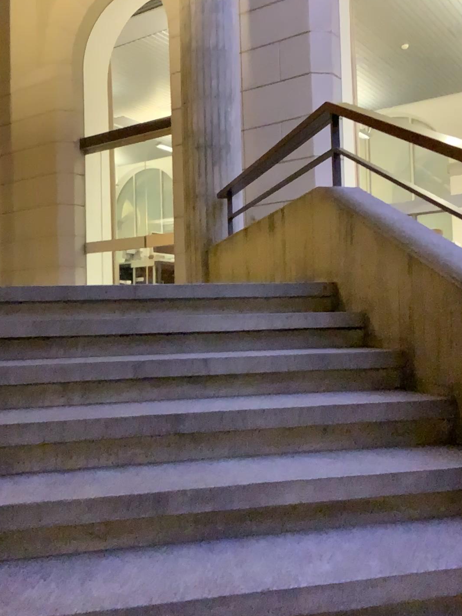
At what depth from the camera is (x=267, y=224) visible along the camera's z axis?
14.5 ft

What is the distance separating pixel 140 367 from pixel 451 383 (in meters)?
1.10

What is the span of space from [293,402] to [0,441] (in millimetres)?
957

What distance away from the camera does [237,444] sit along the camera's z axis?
224 cm

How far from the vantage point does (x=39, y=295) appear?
3113 mm

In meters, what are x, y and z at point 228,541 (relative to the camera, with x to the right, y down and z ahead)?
(-0.01, 0.61, 1.82)

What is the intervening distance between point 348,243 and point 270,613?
6.48 feet

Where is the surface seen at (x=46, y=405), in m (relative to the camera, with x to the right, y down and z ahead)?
(-0.60, 0.32, 2.24)

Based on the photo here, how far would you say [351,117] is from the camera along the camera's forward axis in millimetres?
3229

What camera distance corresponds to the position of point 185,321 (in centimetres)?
300

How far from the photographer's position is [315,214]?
3.62 m

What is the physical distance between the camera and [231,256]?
483 centimetres

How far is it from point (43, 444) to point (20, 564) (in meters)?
0.48

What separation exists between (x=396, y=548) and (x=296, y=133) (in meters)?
2.82

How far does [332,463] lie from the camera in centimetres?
202

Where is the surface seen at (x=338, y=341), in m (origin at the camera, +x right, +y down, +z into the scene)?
(0.45, 0.14, 2.93)

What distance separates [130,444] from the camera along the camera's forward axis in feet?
7.20

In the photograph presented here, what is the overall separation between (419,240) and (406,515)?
1128mm
